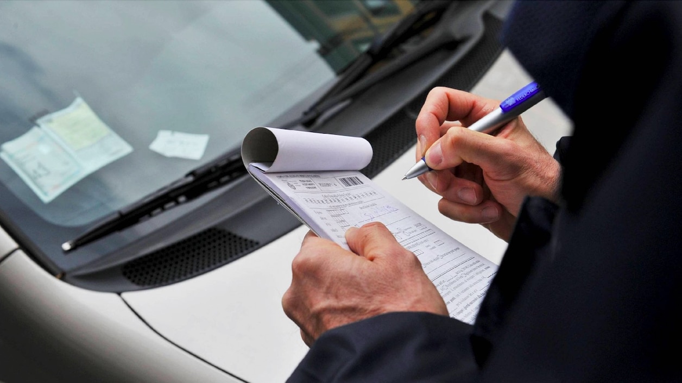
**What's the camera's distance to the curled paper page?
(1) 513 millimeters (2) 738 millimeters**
(1)

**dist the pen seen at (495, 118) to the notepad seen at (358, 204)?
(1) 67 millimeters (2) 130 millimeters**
(2)

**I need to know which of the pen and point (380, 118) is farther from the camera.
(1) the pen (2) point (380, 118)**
(2)

